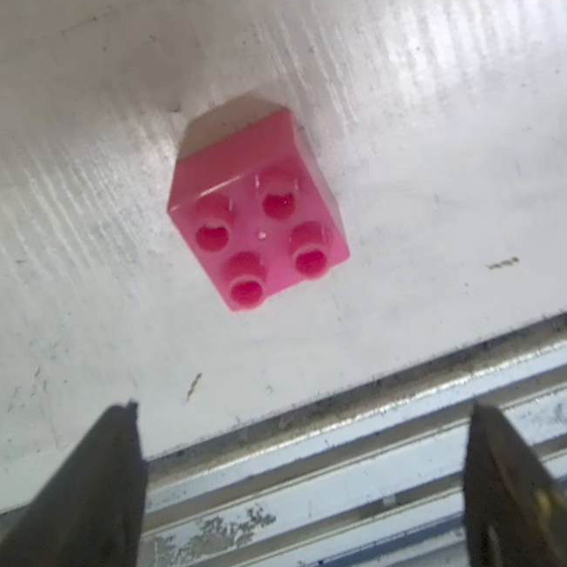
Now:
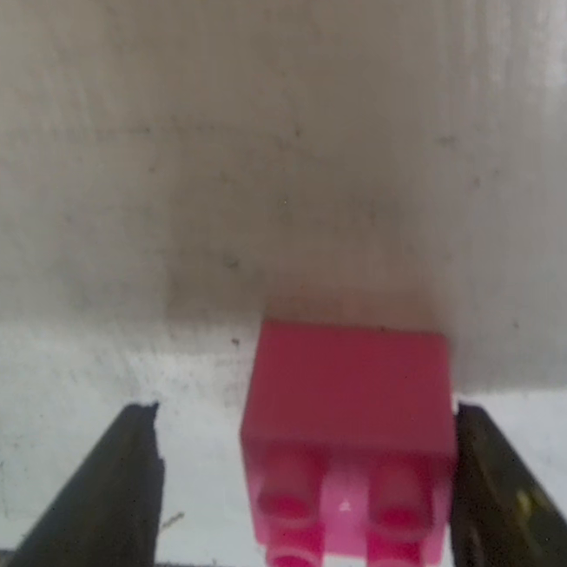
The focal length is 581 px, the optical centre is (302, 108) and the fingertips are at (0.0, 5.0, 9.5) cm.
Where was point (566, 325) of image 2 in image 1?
[402, 76]
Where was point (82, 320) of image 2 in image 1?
[82, 201]
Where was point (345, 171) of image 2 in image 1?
[227, 6]
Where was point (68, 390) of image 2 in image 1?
[84, 277]
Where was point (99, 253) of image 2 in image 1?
[82, 135]
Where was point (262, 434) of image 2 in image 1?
[187, 201]
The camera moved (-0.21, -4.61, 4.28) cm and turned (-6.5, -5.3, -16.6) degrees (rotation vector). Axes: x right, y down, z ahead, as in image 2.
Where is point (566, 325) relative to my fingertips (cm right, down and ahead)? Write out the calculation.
Same point in image 1: (402, 76)
Lens distortion: small
Without the rotation = (402, 76) rotated by (6.5, 5.3, 16.6) degrees = (474, 48)
Parallax in y = 48 − 325 = -277 px
Pixels from centre = 48 − 108 = -60 px
Depth = (focal length × move down − pixels from centre × move ahead) / parallax = (581 × (-4.61) − (-60) × 4.28) / (-277) = (-2678.41 − (-256.8)) / (-277) = -2421.61 / (-277) = 8.7 cm
Right of the camera ≈ 4.0 cm
Down from the camera ≈ 3.1 cm
From the fingertips = (right, down, depth) − fingertips = (4.0, 3.1, 8.7) − (0.0, 5.0, 9.5) = (4.0, -1.9, -0.8) cm
Would closing now pinch that exact spot? no
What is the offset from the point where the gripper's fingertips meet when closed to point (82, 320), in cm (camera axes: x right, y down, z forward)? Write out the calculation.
Same point in image 1: (82, 201)
Lens distortion: small
Without the rotation = (82, 201) rotated by (6.5, 5.3, 16.6) degrees = (135, 77)
Parallax in y = 77 − 320 = -243 px
Pixels from centre = 77 − 108 = -31 px
Depth = (focal length × move down − pixels from centre × move ahead) / parallax = (581 × (-4.61) − (-31) × 4.28) / (-243) = (-2678.41 − (-132.68)) / (-243) = -2545.73 / (-243) = 10.5 cm
Right of the camera ≈ -4.0 cm
Down from the camera ≈ 3.6 cm
From the fingertips = (right, down, depth) − fingertips = (-4.0, 3.6, 10.5) − (0.0, 5.0, 9.5) = (-4.0, -1.4, 1.0) cm
Would closing now pinch that exact spot? no
